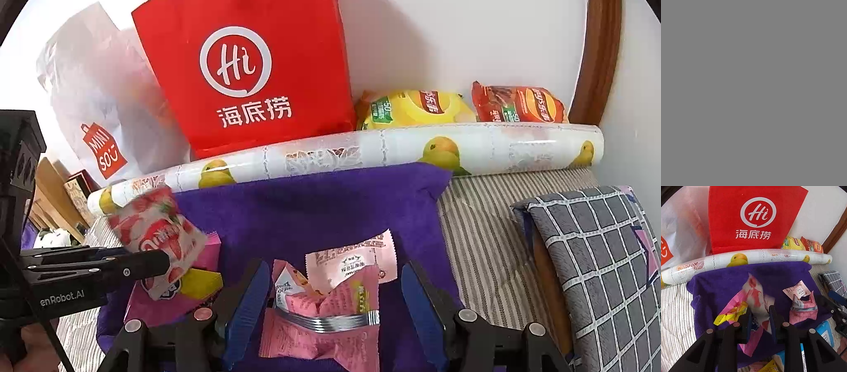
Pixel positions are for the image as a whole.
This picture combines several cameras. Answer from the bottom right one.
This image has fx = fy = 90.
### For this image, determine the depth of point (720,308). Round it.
18 centimeters

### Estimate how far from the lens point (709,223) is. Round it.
15 centimeters

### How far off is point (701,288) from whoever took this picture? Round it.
17 centimeters

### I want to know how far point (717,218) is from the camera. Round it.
15 centimeters

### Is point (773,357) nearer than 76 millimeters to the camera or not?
No

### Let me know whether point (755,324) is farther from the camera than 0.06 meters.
Yes

